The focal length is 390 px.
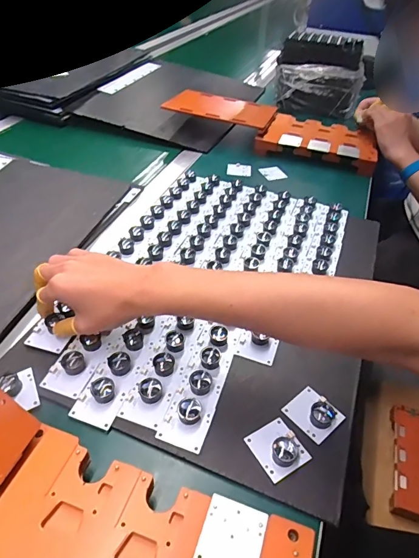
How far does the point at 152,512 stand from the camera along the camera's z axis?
0.296 m

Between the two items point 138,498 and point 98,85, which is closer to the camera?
point 138,498

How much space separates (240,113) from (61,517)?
0.788 metres

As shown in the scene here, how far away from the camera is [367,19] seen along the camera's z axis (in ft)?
4.109

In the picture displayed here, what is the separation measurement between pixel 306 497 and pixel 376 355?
0.449ft

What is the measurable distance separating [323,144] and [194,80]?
2.250ft

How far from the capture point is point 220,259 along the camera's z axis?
0.550 m

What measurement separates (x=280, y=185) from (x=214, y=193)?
16.1 cm

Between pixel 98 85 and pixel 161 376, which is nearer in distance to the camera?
pixel 161 376

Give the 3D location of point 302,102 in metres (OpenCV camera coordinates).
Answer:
(0.233, -0.445, 0.986)

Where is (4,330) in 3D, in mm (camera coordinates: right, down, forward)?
(-232, 59, 443)

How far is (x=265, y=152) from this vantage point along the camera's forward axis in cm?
81.8

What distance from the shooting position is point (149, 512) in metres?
0.297

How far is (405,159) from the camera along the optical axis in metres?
0.766

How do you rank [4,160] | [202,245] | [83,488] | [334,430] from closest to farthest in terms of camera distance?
[83,488], [334,430], [202,245], [4,160]

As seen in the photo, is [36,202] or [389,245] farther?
[389,245]

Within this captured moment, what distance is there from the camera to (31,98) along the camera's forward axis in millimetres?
865

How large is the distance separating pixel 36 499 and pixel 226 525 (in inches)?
5.70

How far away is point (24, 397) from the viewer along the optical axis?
38.6 centimetres

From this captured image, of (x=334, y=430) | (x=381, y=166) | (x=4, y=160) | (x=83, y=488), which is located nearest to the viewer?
(x=83, y=488)

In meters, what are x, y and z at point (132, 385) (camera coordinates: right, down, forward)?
(-0.079, 0.109, 0.402)

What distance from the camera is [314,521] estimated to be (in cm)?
32.7

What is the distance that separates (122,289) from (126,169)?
1.677 feet
